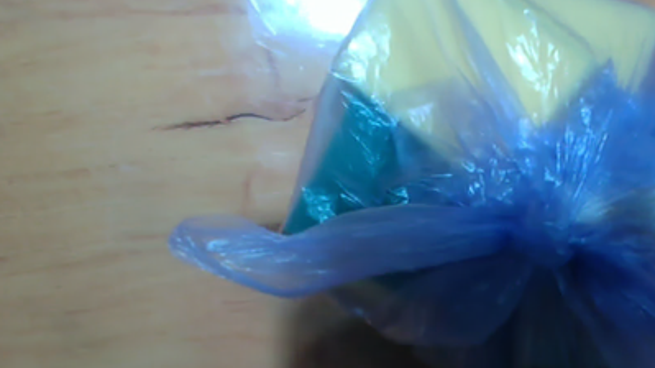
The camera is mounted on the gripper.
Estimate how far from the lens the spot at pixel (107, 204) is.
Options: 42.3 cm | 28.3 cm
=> 42.3 cm
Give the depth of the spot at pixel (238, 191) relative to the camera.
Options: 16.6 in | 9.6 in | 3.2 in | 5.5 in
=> 16.6 in
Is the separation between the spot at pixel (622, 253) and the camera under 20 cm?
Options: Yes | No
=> No
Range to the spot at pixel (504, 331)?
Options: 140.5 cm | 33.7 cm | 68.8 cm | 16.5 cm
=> 33.7 cm
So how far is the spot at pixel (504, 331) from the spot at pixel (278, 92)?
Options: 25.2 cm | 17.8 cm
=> 17.8 cm
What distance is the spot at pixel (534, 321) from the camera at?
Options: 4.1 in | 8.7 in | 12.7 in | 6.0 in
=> 12.7 in
